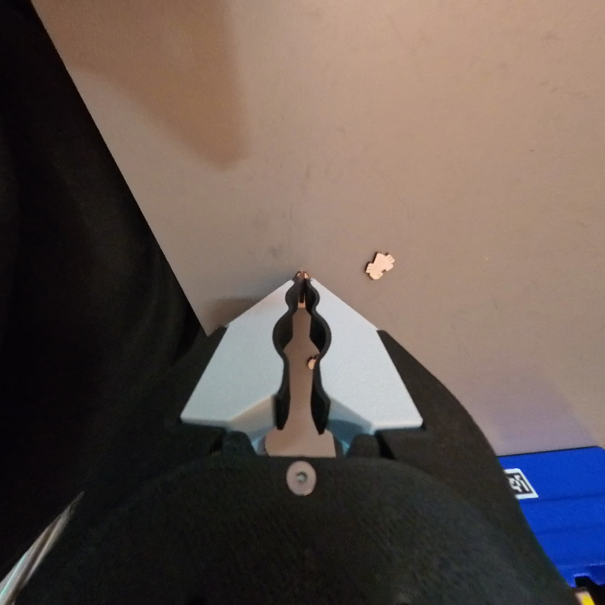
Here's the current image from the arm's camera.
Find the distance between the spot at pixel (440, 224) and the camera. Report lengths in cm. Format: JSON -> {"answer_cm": 14.2}
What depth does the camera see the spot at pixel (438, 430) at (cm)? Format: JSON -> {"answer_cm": 6.2}
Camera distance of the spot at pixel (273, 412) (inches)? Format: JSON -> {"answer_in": 2.8}
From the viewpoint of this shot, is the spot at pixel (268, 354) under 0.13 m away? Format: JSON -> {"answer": true}
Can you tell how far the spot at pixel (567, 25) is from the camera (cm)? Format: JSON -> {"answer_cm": 9.7}
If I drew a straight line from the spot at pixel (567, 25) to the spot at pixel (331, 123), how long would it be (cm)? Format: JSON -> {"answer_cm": 9.3}
